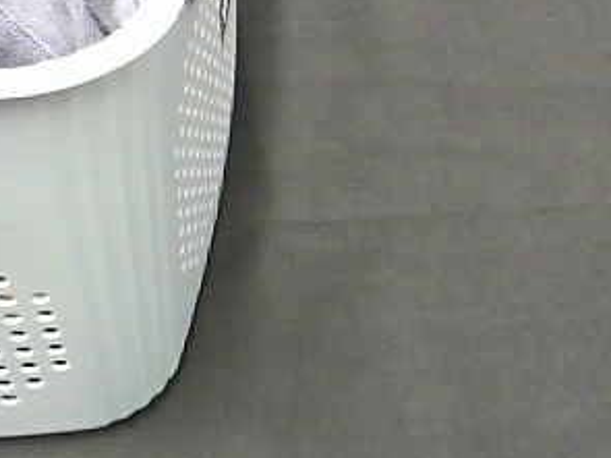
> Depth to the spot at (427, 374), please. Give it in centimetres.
42.2 centimetres
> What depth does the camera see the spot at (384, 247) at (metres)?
0.465 metres
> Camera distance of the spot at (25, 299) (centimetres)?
32.1 centimetres
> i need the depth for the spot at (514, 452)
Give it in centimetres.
39.9 centimetres
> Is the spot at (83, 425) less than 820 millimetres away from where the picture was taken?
yep
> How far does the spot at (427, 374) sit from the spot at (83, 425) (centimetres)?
13.9 centimetres
